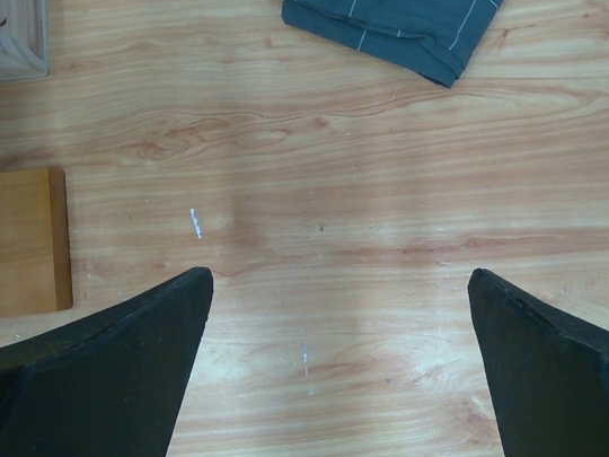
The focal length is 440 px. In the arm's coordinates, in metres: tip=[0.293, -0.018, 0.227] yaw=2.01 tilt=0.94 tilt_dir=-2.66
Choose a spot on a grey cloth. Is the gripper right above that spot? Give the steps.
Grey cloth: at (420, 12)
Going straight down, the gripper lands at: (362, 265)
Offset right in the image ~ 0.044 m
Offset up in the image ~ 0.196 m
Image right, in the arm's axes = (cos(yaw), sin(yaw)) = (cos(2.01), sin(2.01)) = (-0.425, 0.905)
Image up, in the arm's axes = (-sin(yaw), cos(yaw)) = (-0.905, -0.425)
Move = offset right * image right + offset up * image up = 0.044 * (-0.425, 0.905) + 0.196 * (-0.905, -0.425) = (-0.196, -0.043) m
New position = tip + move = (0.293, -0.018) + (-0.196, -0.043) = (0.097, -0.061) m
Distance to move = sqrt((-0.196)**2 + (-0.043)**2) = 0.201 m
Lined up (within 0.02 m)? 0.201 >= 0.02, so no
